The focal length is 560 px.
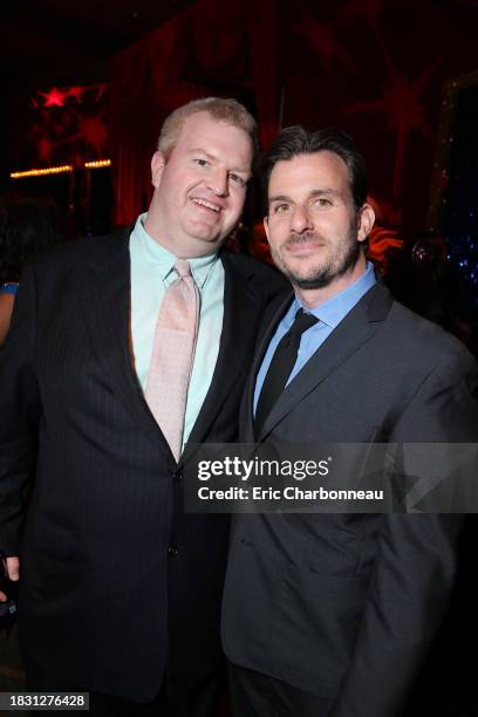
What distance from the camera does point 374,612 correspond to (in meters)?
1.11

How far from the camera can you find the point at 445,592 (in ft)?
3.57

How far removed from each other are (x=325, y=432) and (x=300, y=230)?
1.67ft

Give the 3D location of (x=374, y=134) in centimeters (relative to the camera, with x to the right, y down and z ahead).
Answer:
(105, -174, 434)

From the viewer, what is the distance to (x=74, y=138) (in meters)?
9.36

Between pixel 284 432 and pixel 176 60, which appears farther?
pixel 176 60

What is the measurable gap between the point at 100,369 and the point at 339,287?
0.62 metres

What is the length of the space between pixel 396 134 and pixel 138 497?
3805 millimetres

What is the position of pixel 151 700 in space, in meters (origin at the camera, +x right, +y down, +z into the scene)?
(-0.21, 0.83, 1.36)

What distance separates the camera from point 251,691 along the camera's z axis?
136 centimetres

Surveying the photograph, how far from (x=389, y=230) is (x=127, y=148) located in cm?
494

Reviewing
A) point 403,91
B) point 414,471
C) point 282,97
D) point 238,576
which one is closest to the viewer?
point 414,471

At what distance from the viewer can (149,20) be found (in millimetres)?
6527

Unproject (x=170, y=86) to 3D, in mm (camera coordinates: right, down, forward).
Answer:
(-750, -2981, 6105)

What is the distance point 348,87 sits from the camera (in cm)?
446

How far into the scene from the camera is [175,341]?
1.40m

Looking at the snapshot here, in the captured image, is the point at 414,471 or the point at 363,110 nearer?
the point at 414,471

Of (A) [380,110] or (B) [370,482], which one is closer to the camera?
(B) [370,482]

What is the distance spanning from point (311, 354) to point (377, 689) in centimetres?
71

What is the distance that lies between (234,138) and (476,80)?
291cm

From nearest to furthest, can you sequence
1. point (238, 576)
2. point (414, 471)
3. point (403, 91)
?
point (414, 471), point (238, 576), point (403, 91)

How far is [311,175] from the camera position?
1401 mm

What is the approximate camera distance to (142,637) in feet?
4.45
